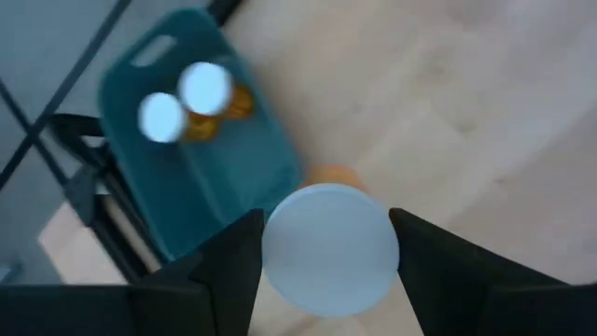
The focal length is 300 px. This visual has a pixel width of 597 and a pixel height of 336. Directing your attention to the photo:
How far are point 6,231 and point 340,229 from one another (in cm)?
240.4

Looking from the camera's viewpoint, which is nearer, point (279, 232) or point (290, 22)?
point (279, 232)

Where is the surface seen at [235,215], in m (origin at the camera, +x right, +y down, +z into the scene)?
(-0.072, 0.048, 0.331)

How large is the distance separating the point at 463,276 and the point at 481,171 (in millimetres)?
229

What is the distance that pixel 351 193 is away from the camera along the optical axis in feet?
0.316

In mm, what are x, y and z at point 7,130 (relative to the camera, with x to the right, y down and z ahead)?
(-1645, -229, 1679)

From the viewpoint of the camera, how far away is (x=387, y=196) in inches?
11.12

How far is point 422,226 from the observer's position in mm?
88

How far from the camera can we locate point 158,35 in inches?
10.51

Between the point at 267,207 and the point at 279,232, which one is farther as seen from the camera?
the point at 267,207

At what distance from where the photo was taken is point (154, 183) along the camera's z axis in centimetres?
29.2

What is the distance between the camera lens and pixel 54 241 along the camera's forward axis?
0.423 m

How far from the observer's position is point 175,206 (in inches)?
11.76

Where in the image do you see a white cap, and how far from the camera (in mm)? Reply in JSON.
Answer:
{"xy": [328, 247], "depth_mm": 98}

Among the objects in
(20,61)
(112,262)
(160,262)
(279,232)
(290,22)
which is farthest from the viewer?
(20,61)

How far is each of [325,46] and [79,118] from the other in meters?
0.330

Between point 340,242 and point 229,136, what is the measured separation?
256mm

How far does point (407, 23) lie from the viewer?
0.272m
